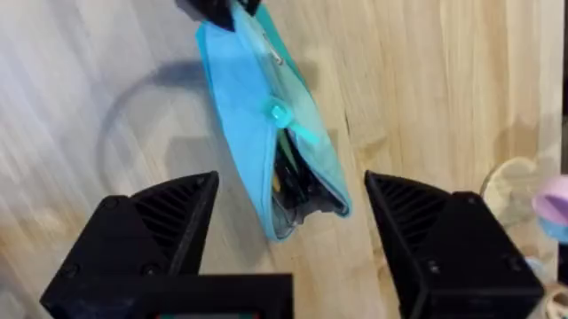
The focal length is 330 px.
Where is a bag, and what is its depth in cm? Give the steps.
Location: (285, 156)
Endpoints: (233, 32), (307, 213)
Size in the image = √((307 - 233)² + (213 - 32)²) = 196 px
Real size ≈ 19.6 cm
Depth = focal length · real size / size in the image = 330 · 19.6 / 196 = 33.0 cm
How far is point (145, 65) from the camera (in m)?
0.319
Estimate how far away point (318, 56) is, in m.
0.356
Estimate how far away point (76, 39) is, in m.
0.300
